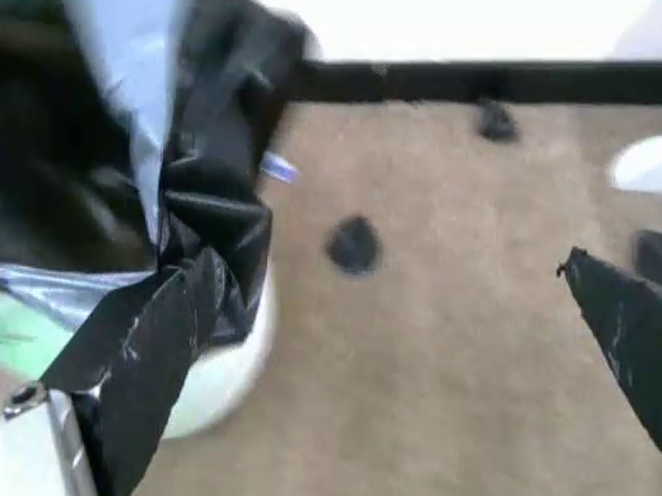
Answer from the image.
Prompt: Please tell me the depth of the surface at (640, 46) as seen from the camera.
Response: Relative to the camera, the surface at (640, 46) sits at a depth of 45.5 centimetres.

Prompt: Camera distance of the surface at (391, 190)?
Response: The surface at (391, 190) lies at roughly 49.9 centimetres from the camera.

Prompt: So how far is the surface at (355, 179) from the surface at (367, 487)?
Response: The straight-line distance between the surface at (355, 179) and the surface at (367, 487) is 26.8 centimetres.

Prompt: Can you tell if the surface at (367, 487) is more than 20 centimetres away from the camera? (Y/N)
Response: Y

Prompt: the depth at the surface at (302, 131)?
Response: By my estimate, the surface at (302, 131) is 56.2 centimetres from the camera.

